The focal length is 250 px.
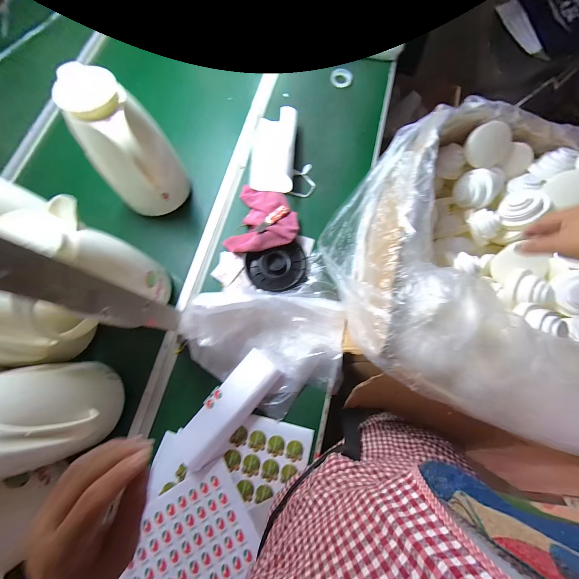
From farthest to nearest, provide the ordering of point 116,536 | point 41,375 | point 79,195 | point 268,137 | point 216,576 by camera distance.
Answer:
point 268,137 > point 79,195 > point 216,576 > point 41,375 > point 116,536

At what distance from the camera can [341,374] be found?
535 mm

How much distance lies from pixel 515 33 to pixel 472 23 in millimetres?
238

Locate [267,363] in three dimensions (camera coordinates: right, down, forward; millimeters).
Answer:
(-47, 156, 523)

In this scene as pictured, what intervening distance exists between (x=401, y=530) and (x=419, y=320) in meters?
0.252

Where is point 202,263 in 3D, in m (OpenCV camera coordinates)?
(-0.204, -0.060, 0.586)

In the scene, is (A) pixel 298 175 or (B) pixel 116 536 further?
(A) pixel 298 175

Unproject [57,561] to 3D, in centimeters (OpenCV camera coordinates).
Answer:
(-15.8, 18.6, 17.0)

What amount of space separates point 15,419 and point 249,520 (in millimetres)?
407

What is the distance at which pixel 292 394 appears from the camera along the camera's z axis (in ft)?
1.691

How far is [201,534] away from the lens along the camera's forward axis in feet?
1.469

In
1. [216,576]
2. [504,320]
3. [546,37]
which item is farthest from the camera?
[546,37]

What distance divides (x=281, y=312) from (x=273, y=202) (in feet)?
0.945

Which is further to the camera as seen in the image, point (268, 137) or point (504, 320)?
point (268, 137)

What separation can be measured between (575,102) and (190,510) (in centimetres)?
274.4

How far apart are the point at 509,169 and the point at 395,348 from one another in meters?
0.558

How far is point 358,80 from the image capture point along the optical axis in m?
0.775

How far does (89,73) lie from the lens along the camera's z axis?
403 mm

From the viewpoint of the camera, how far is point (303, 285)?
57.2 centimetres

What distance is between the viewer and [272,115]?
737 mm

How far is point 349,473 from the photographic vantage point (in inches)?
13.23

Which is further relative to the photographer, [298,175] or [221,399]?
[298,175]

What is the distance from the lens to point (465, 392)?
0.355m
